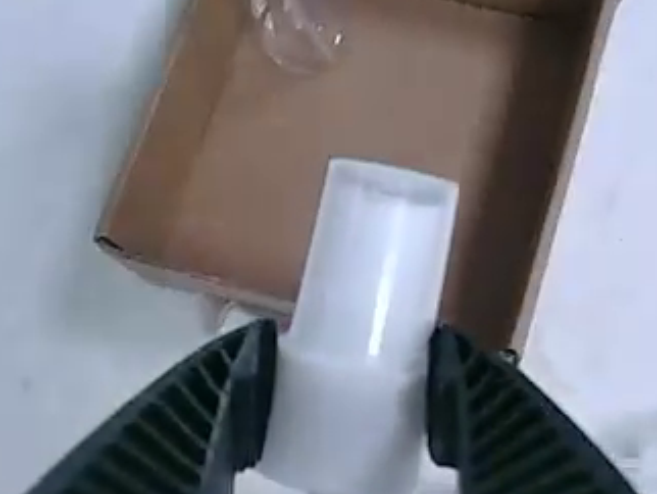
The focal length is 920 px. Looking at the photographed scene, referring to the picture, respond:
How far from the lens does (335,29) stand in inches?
14.81

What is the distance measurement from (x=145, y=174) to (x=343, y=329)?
0.226 m

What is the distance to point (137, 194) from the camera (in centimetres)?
34.9

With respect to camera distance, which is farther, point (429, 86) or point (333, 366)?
point (429, 86)

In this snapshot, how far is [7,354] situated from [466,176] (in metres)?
0.198

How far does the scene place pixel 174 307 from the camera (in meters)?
0.374

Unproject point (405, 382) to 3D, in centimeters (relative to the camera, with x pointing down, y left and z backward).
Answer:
(2.1, -1.2, -13.9)

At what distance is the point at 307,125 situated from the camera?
0.390 metres

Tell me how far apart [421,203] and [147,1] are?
1.030ft

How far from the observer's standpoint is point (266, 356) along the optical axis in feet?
0.453

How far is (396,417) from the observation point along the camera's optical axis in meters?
0.138

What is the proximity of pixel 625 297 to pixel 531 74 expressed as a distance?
10.2 centimetres

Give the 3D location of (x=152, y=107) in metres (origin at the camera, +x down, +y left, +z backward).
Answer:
(-0.052, 0.065, -0.345)

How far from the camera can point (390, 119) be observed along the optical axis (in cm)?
38.8

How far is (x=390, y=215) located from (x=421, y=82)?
0.849 ft

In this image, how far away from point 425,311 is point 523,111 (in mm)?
257

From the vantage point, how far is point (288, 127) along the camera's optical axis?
0.391m

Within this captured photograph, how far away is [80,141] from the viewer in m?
0.404

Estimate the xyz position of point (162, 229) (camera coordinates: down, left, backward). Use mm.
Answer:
(-7, 67, -375)
